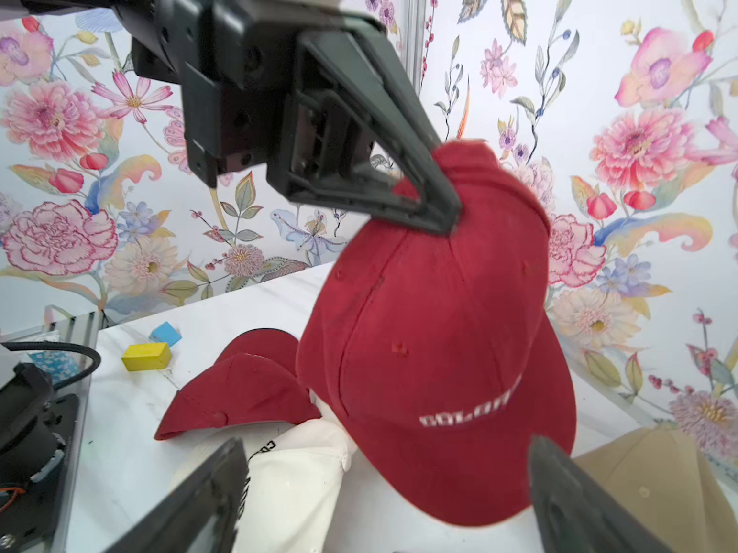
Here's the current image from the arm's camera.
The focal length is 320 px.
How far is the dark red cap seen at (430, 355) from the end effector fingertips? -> The distance separating the dark red cap seen at (430, 355) from the fingertips is 0.045 m.
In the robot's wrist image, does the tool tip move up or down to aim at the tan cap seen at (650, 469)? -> To aim directly at the tan cap seen at (650, 469), the end effector must shift, in its own camera frame, down.
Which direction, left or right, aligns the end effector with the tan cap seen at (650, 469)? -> The tan cap seen at (650, 469) is positioned to the gripper's right.
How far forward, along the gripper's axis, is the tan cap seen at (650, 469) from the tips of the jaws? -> The forward offset of the tan cap seen at (650, 469) from the gripper's fingertips along the tool axis is 0.149 m.
